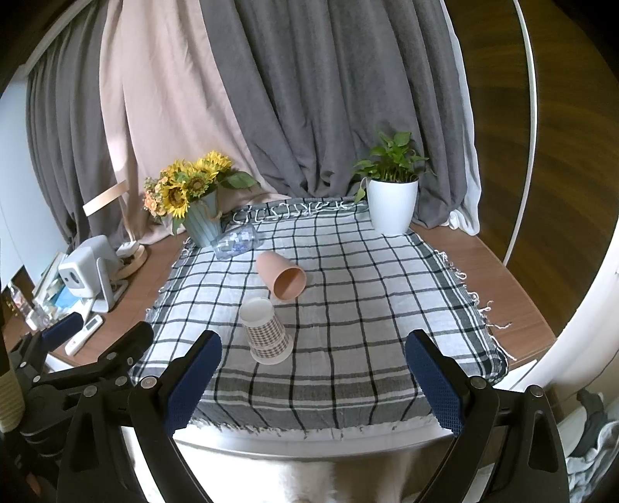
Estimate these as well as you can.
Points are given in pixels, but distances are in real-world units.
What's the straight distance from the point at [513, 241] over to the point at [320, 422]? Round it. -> 57 cm
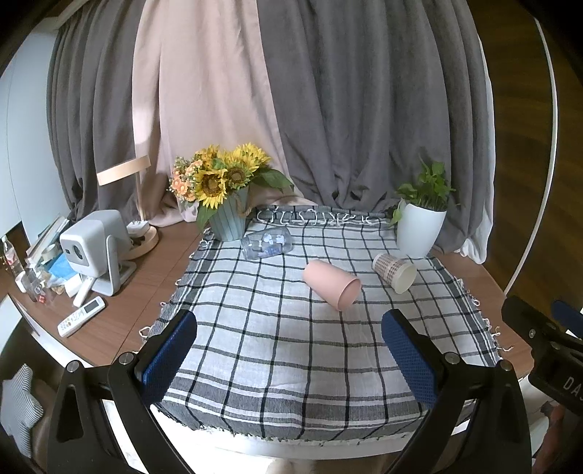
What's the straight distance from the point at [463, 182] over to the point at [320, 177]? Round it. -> 44 cm
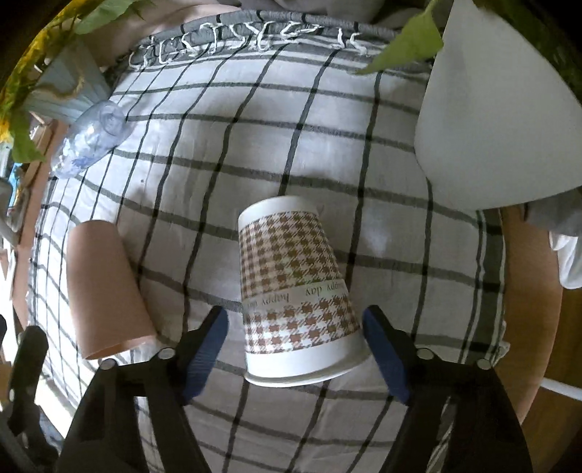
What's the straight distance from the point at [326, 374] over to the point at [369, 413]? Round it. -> 10 cm
